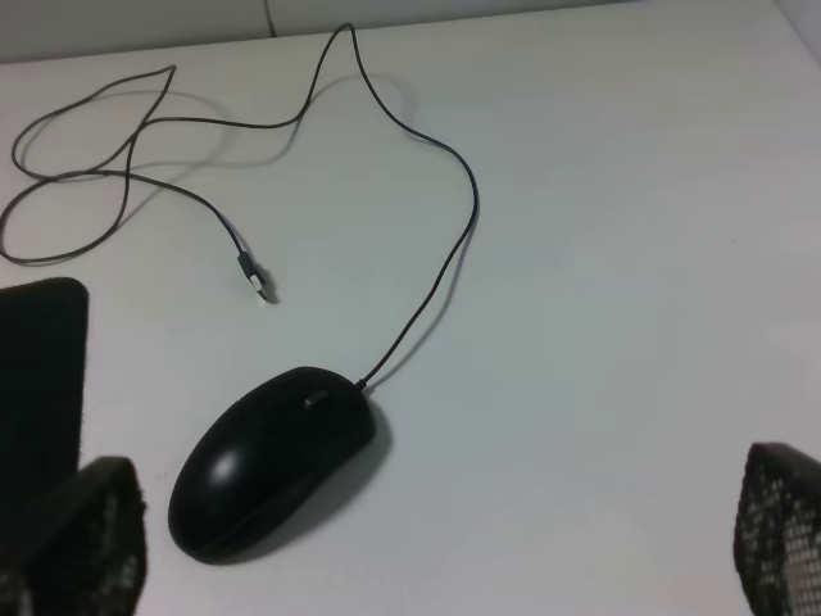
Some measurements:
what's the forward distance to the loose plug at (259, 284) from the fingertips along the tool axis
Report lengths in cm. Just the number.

34.5

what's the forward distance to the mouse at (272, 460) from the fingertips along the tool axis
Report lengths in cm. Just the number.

21.4

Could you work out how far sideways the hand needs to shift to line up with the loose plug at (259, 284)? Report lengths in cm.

8.5 to the left

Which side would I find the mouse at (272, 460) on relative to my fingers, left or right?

left

